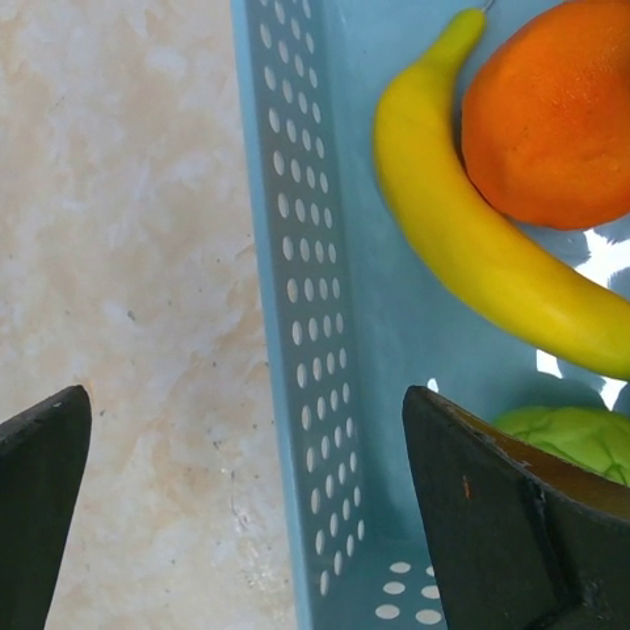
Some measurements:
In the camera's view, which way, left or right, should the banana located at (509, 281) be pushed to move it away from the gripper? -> Right
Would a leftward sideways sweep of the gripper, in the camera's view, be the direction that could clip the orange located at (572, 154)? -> No
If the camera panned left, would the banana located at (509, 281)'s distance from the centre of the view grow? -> Yes
